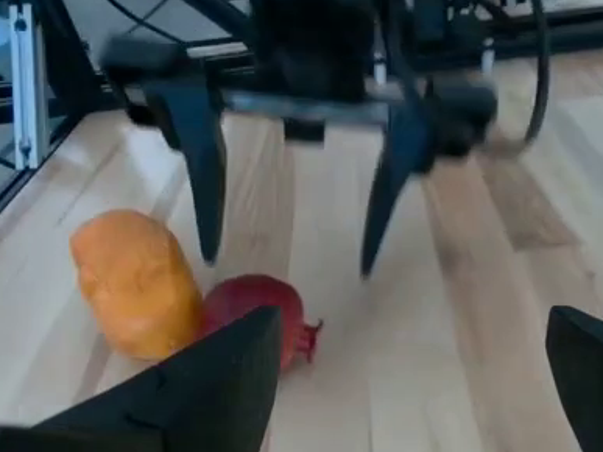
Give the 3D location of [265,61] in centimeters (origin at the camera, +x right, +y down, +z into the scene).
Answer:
(-1.6, -7.7, 24.7)

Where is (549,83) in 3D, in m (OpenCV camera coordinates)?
(0.220, -0.127, 0.430)

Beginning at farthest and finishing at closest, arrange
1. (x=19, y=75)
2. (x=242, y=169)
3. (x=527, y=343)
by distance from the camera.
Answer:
(x=19, y=75)
(x=242, y=169)
(x=527, y=343)

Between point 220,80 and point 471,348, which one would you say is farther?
point 220,80

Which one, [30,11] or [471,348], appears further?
[30,11]

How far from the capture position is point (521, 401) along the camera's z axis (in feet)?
0.662

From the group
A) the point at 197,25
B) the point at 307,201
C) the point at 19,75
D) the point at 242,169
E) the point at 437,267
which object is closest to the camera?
the point at 437,267

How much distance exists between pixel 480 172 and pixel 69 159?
348 millimetres

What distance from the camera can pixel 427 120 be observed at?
0.736ft

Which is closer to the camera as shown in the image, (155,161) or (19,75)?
(155,161)

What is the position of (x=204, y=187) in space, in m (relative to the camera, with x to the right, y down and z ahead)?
(-0.042, -0.017, 0.233)

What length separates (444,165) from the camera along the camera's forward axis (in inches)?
13.99

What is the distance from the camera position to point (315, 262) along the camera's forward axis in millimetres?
300

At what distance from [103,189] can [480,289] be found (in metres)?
0.298

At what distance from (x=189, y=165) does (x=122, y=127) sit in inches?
12.04

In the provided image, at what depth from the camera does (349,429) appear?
210 millimetres

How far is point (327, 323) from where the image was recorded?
0.259 m

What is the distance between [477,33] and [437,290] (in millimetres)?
327

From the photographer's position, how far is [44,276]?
33.9cm

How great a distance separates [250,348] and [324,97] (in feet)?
0.598

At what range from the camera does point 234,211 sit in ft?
1.177

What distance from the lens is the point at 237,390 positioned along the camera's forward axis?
8.2 cm

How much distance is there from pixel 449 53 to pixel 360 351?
0.349m
